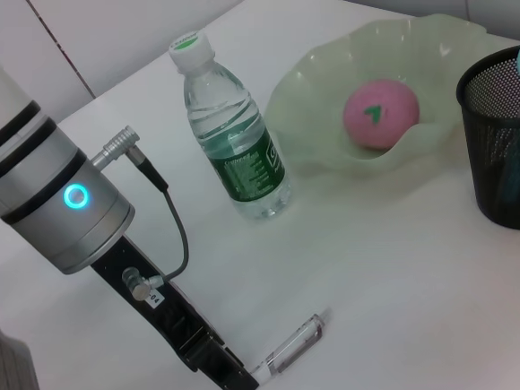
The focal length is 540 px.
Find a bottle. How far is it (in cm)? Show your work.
Position in the image: (233, 135)
Edge pixels: (183, 35), (273, 215)
Size in the image = sqrt((273 - 183)**2 + (215 - 35)**2) = 201 px
Actual size ~ 18.3 cm
Distance = focal length * actual size / size in the image = 540 * 18.3 / 201 = 49.2 cm
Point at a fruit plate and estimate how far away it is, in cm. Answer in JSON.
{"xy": [305, 73], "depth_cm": 57.8}
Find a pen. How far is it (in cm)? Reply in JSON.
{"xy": [291, 345], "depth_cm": 40.0}
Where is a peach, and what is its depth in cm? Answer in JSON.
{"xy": [380, 112], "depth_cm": 48.4}
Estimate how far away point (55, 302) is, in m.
0.555
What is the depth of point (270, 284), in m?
0.458
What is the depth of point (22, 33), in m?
0.806
